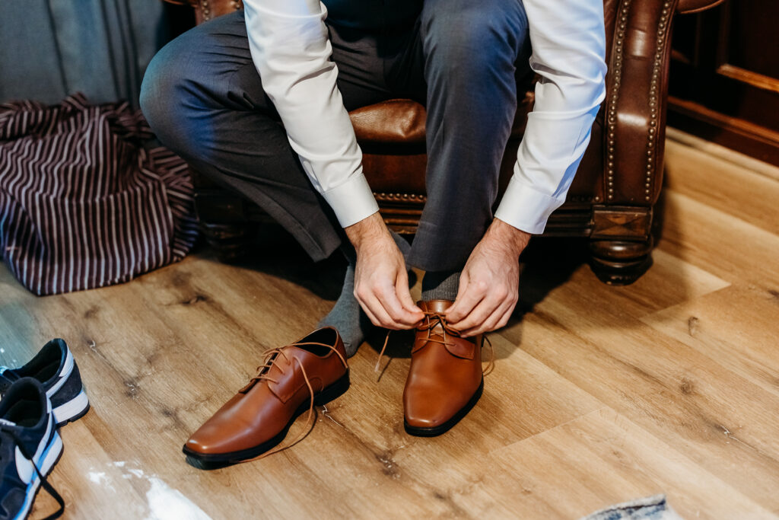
* **required jaw opening for the white shirt cuff located at x=526, y=207 (metres):** 0.08
* **width of the brown leather dress shoe located at x=272, y=401 in scene (metres):** 0.11
* **the gray sock located at x=351, y=306 distance from lens (metres):** 1.85
